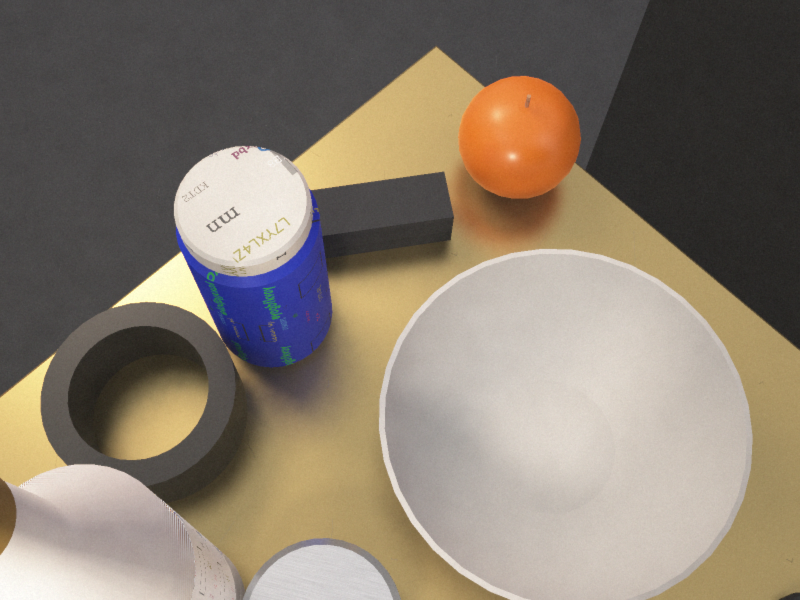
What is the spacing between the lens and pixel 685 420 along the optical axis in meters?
0.534

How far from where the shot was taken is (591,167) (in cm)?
128.8

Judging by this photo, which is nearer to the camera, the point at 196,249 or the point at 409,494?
the point at 196,249

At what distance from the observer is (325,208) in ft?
1.890

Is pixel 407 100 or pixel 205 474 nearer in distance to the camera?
pixel 205 474

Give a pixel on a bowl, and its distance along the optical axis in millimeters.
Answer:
(565, 428), 554 millimeters

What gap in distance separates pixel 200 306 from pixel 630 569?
11.58 inches

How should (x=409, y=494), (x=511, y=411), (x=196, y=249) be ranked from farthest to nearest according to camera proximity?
(x=511, y=411) > (x=409, y=494) > (x=196, y=249)

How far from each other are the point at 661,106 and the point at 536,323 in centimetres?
61.7

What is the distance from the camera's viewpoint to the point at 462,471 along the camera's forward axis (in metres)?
0.540

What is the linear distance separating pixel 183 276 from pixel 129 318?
0.228ft

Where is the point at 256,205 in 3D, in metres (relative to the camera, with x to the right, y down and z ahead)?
(-0.068, -0.045, 0.448)

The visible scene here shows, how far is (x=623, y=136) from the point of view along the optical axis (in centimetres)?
118.3

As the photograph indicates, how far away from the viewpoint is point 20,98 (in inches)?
63.26

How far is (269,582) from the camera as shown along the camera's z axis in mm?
488

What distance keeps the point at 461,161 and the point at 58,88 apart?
1200mm

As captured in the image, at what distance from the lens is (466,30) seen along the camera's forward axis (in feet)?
5.491

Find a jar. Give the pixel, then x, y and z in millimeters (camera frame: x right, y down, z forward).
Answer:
[256,253], at (-67, -22, 439)

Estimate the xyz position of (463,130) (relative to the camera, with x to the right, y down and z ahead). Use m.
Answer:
(0.039, -0.104, 0.581)
